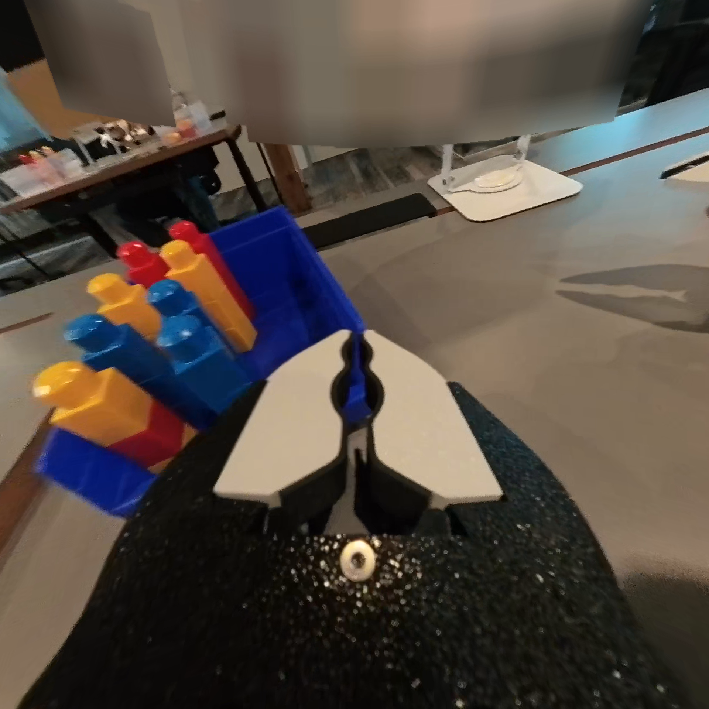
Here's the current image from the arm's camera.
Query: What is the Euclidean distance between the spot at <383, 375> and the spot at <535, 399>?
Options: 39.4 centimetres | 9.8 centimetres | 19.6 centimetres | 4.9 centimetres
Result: 19.6 centimetres
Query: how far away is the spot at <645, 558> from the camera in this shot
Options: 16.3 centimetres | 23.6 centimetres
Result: 16.3 centimetres
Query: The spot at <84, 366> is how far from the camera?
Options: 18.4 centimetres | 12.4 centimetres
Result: 18.4 centimetres
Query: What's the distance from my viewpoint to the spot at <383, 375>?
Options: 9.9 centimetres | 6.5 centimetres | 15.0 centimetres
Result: 9.9 centimetres
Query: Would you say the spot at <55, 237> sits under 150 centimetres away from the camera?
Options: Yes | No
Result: No
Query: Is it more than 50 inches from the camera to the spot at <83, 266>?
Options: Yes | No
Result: Yes
